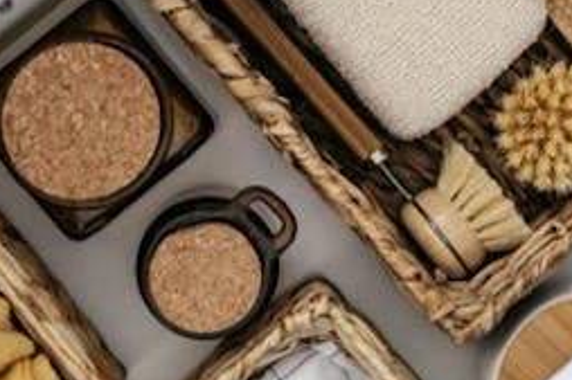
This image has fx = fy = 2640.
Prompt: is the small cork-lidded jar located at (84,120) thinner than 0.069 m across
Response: No

